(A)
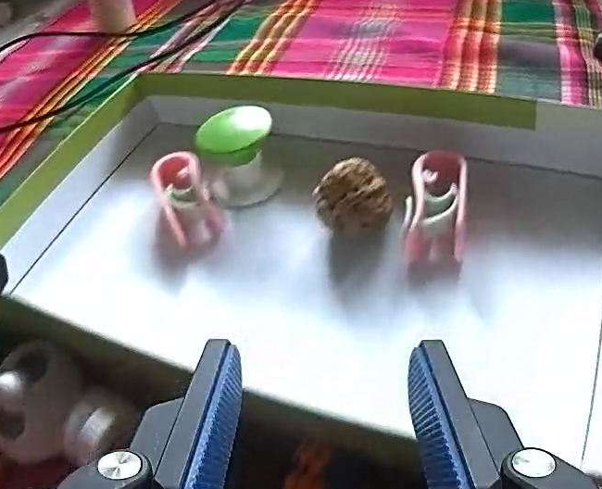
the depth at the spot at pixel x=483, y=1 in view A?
35.4 cm.
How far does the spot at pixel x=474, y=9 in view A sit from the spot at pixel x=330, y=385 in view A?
About 28.3 cm apart.
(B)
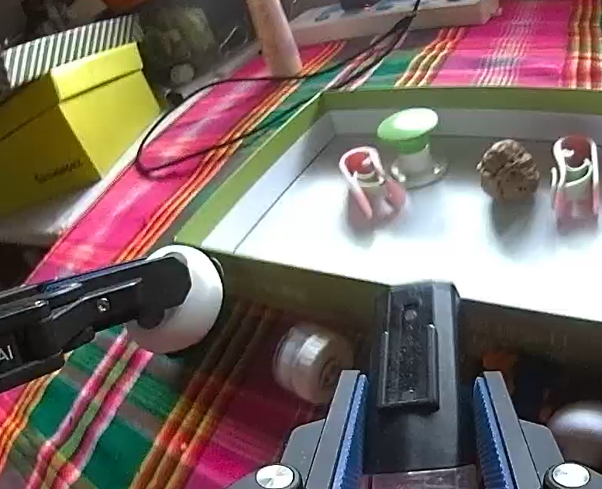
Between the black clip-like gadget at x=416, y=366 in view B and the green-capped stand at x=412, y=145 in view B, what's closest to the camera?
That's the black clip-like gadget.
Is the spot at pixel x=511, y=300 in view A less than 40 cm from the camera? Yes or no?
Yes
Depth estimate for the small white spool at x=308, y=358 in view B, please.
Close to 16.4 cm.
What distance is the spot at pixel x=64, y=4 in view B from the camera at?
Approximately 70.0 cm.
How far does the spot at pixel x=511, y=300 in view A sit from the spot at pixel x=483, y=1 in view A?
Approximately 25.5 cm.
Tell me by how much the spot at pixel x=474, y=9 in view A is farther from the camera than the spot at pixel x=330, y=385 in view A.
By about 16.5 cm.
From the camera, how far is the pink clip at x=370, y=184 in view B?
The pink clip at x=370, y=184 in view B sits about 24.2 cm away.
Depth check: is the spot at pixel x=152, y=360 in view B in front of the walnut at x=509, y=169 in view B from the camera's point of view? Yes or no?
No
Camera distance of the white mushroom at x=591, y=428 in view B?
Depth: 10.6 cm.
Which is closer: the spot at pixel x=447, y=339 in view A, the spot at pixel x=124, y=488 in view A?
The spot at pixel x=124, y=488 in view A is closer.
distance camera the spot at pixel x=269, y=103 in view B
That's 42.7 cm.
